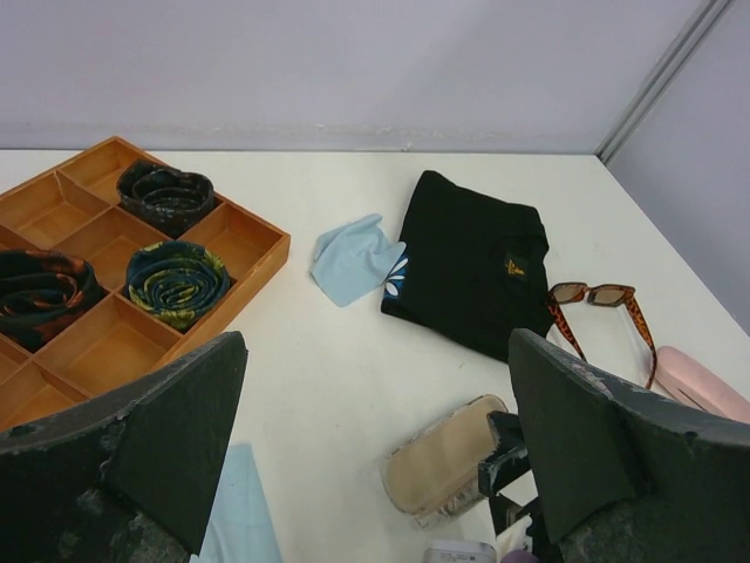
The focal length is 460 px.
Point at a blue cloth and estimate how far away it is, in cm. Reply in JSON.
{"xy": [355, 257], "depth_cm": 59.0}
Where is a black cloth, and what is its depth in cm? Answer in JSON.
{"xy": [472, 284], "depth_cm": 59.1}
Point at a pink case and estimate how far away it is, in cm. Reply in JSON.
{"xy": [688, 381], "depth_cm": 56.3}
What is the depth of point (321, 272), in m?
0.563
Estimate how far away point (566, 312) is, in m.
0.630
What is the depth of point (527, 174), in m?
0.819
